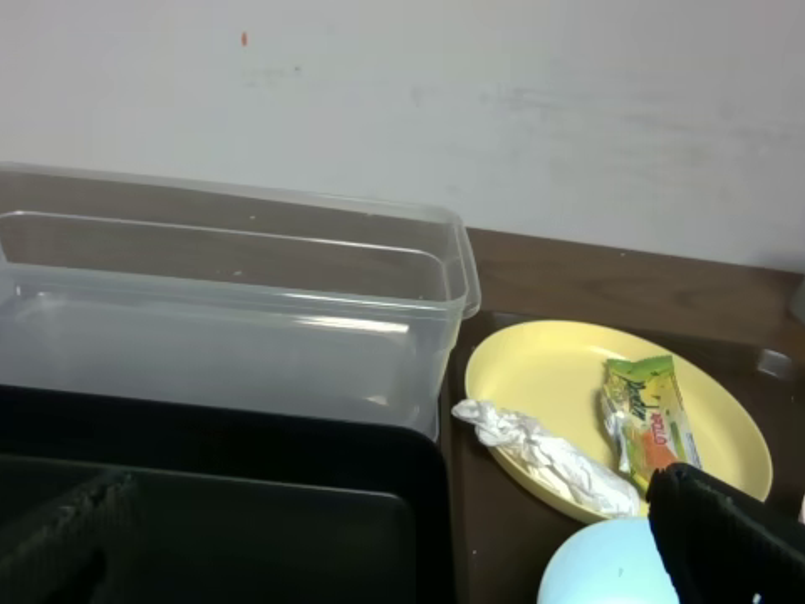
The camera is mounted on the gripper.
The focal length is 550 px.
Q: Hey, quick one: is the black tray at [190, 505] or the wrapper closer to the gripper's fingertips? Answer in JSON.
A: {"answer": "black tray"}
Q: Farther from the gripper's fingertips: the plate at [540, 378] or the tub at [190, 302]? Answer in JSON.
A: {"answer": "plate"}
